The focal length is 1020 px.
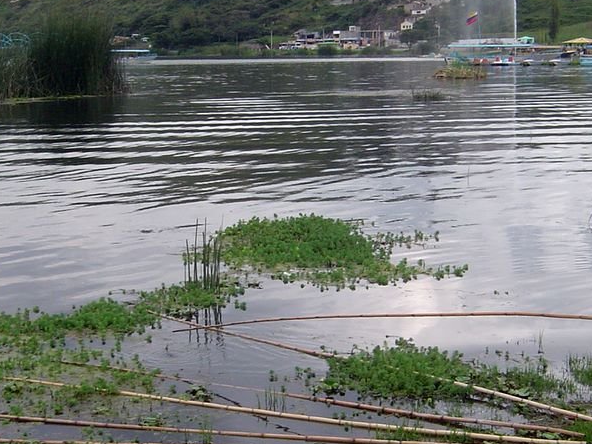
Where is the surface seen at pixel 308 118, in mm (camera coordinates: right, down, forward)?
(522, -4278, 42088)

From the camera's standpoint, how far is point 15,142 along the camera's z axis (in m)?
34.0

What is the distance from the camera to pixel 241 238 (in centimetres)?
1681

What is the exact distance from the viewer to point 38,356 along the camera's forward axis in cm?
1098

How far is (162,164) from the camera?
28154 mm

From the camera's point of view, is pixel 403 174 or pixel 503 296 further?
pixel 403 174

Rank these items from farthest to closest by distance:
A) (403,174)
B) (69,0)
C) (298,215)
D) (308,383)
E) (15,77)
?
(69,0), (15,77), (403,174), (298,215), (308,383)

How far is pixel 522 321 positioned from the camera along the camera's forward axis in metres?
12.4

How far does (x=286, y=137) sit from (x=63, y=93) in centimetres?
2328

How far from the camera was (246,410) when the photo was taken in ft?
28.8

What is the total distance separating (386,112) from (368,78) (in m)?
32.7

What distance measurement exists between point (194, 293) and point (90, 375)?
3.19m

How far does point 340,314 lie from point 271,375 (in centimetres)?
229

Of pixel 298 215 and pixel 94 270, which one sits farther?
pixel 298 215

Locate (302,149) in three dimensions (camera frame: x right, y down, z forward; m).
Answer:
(0.20, -2.20, 30.86)

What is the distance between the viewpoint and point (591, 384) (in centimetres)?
983

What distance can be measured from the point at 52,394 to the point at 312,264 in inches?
234

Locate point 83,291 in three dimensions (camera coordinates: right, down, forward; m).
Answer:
(-2.93, 0.96, 14.07)

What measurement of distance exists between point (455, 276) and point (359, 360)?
4.39m

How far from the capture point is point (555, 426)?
857 cm

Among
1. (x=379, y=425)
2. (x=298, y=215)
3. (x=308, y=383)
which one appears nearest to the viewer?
(x=379, y=425)

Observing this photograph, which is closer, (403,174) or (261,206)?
(261,206)

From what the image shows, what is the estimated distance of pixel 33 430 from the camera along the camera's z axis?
9069mm
